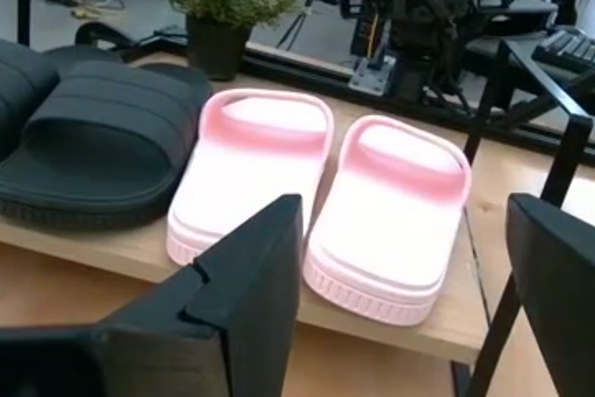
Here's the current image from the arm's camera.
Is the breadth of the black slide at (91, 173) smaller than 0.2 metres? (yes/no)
yes

